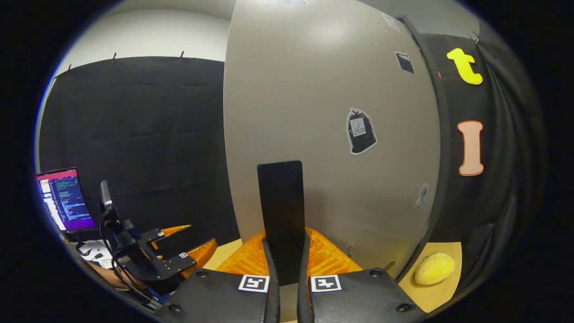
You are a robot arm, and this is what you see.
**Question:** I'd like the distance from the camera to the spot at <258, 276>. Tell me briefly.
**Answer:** The spot at <258, 276> sits 69 millimeters from the camera.

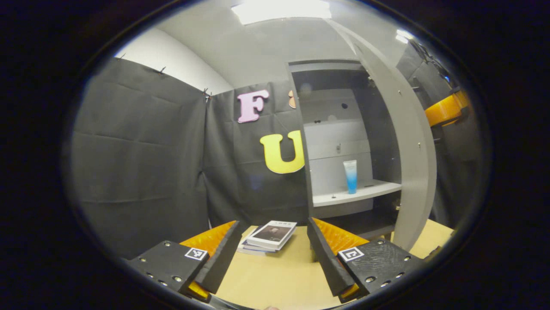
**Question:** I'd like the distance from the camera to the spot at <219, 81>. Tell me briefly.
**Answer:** The spot at <219, 81> sits 2184 millimeters from the camera.

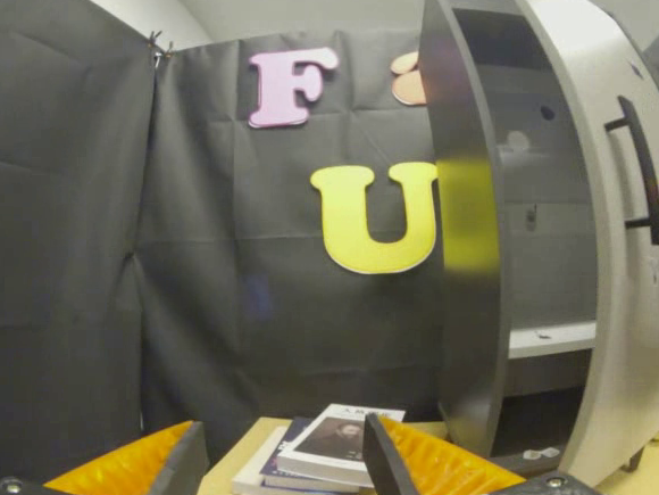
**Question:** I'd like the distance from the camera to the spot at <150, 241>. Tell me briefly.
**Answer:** The spot at <150, 241> sits 1009 millimeters from the camera.

